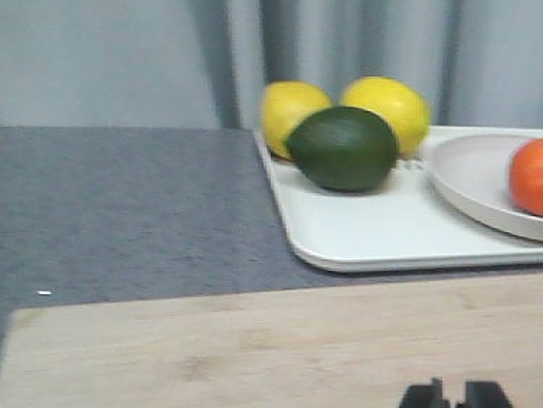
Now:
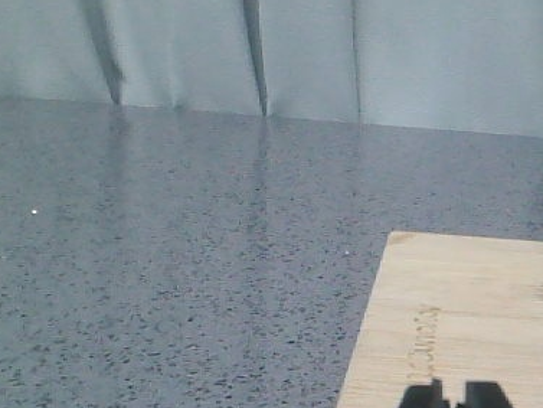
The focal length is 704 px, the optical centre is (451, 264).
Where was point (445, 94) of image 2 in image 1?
[83, 87]
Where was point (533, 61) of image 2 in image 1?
[181, 50]
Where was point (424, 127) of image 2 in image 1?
[62, 124]
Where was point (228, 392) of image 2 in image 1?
out of view
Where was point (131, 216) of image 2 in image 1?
out of view
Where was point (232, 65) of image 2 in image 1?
out of view
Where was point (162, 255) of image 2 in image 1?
out of view
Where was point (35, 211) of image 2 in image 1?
out of view
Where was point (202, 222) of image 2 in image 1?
out of view
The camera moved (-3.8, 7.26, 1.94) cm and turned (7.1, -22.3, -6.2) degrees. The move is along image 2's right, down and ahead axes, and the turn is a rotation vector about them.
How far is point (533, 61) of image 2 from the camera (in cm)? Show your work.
Match in image 1: (181, 50)
Lens distortion: small
Corrected for the turn = (181, 50) rotated by (-7.1, 22.3, 6.2) degrees = (488, 142)
Shift in y = 142 − 61 = 81 px
Pixels from centre = 142 − 264 = -122 px
Depth = (focal length × move down − pixels from centre × move ahead) ÷ shift = (704 × 7.26 − (-122) × 1.94) ÷ 81 = (5111.04 − (-236.68)) ÷ 81 = 5347.72 ÷ 81 = 66.0 cm
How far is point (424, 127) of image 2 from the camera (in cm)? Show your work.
Match in image 1: (62, 124)
Lens distortion: small
Corrected for the turn = (62, 124) rotated by (-7.1, 22.3, 6.2) degrees = (383, 203)
Shift in y = 203 − 127 = 76 px
Pixels from centre = 203 − 264 = -61 px
Depth = (focal length × move down − pixels from centre × move ahead) ÷ shift = (704 × 7.26 − (-61) × 1.94) ÷ 76 = (5111.04 − (-118.34)) ÷ 76 = 5229.38 ÷ 76 = 68.8 cm
